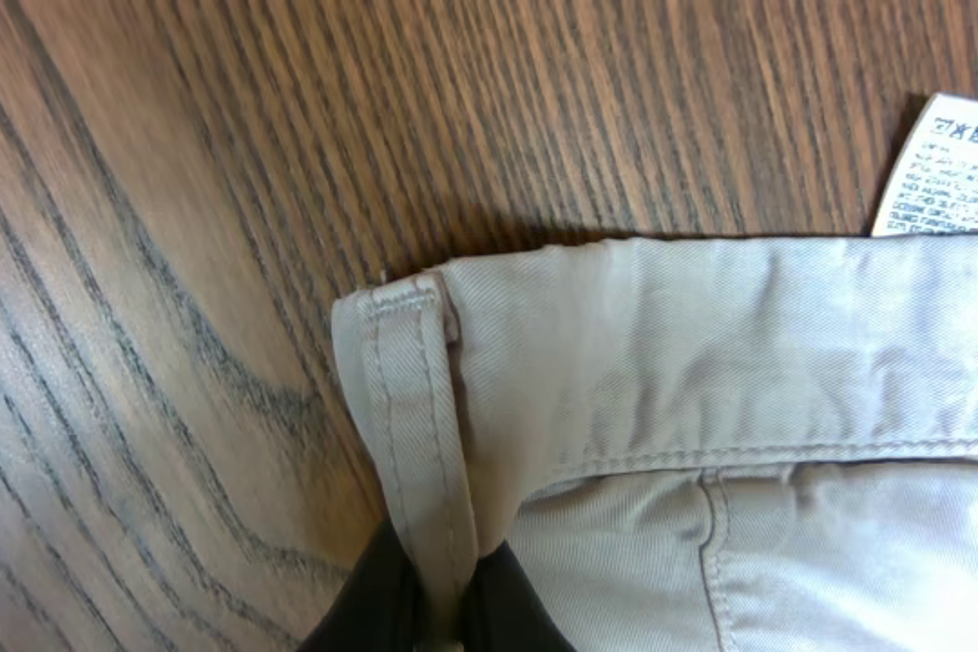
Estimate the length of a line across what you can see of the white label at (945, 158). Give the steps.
Real size ≈ 2.5 cm
Edge pixels: (945, 95), (945, 232)
Apparent size = 232 - 95 = 137 px
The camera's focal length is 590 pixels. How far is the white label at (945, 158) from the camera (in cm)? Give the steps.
Depth = focal length · real size / apparent size = 590 · 2.5 / 137 = 10.8 cm
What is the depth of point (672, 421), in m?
0.11
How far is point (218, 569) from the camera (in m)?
0.11
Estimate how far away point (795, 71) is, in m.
0.10
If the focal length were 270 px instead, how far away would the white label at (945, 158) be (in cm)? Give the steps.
Depth = focal length · real size / apparent size = 270 · 2.5 / 137 = 4.9 cm
